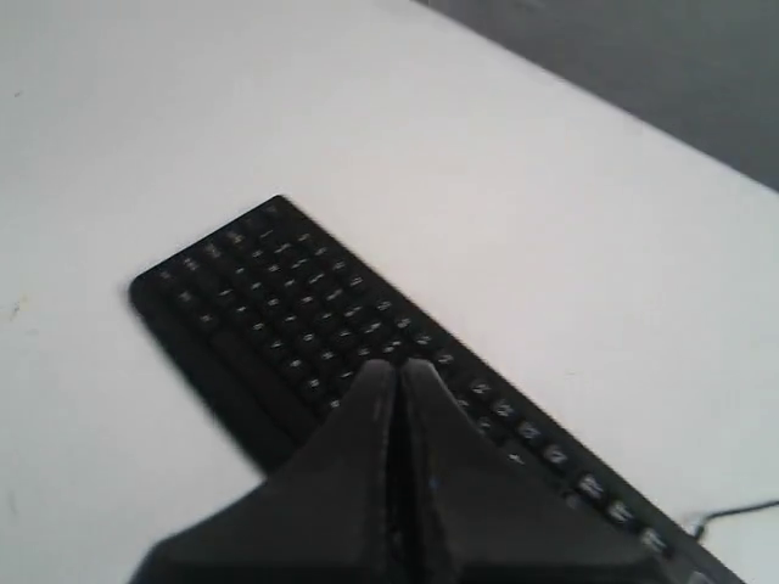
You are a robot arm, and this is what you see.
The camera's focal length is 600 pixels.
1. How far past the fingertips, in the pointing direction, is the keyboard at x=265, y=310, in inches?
10.7 in
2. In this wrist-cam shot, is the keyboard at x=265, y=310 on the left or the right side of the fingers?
left
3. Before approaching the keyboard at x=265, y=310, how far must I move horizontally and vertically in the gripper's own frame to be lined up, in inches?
left by 3.2 in and down by 3.8 in
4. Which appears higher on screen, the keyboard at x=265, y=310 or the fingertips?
the keyboard at x=265, y=310
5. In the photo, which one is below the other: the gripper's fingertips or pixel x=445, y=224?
the gripper's fingertips
